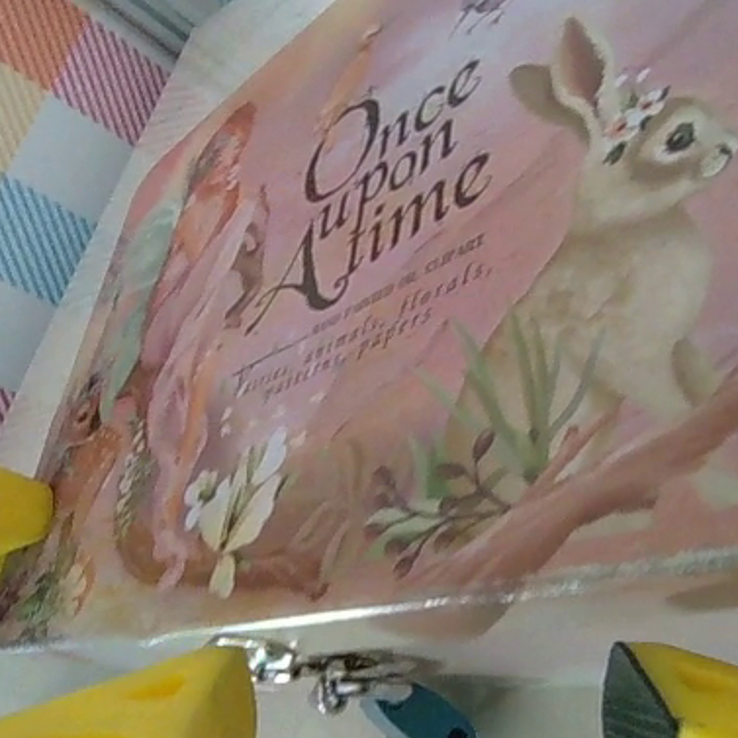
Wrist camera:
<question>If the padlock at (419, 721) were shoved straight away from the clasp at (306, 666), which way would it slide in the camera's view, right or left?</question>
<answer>Right.</answer>
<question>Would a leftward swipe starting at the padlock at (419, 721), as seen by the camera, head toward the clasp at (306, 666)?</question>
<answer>Yes.</answer>
